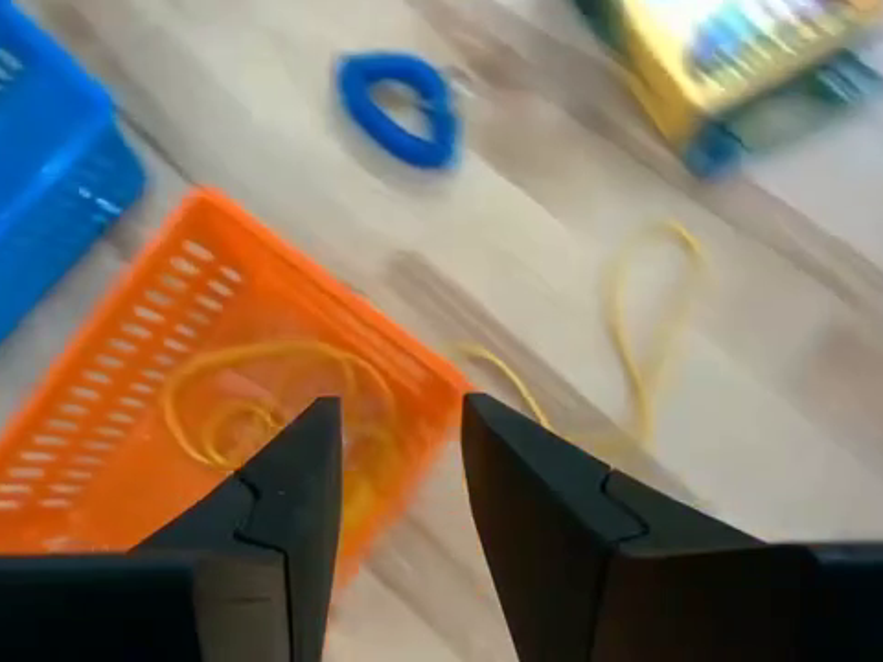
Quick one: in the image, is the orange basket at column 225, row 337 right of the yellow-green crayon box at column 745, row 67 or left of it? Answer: Left.
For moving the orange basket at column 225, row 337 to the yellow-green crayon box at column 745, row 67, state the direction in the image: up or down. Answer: Up.
